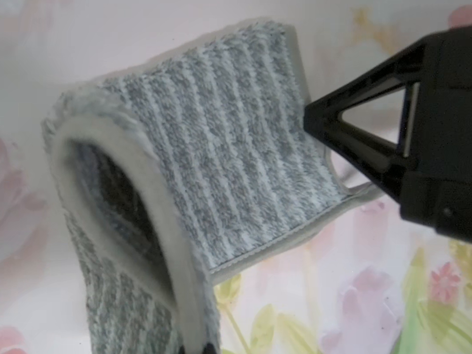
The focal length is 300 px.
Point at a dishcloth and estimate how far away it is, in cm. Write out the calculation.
Location: (195, 179)
Endpoints: (84, 278), (342, 186)
Size in the image = sqrt((342 - 84)^2 + (278 - 186)^2) = 274 px
Real size ≈ 16.6 cm
Depth = focal length * real size / size in the image = 300 * 16.6 / 274 = 18.2 cm
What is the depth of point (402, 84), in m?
0.140
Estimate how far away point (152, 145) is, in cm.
17.4
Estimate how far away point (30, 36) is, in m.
0.161
